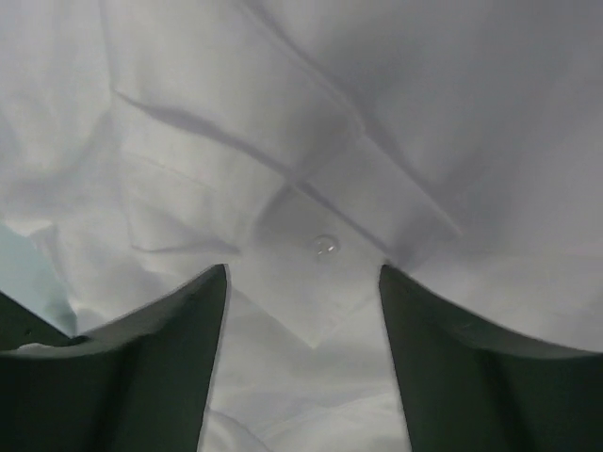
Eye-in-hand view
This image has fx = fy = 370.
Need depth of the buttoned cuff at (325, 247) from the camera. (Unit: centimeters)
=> 16.7 cm
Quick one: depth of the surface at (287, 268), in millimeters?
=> 182 mm
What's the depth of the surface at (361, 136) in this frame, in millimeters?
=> 132 mm
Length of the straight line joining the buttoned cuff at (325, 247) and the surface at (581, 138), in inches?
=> 4.0 in
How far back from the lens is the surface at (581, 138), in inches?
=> 4.4 in
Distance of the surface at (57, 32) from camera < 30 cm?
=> yes
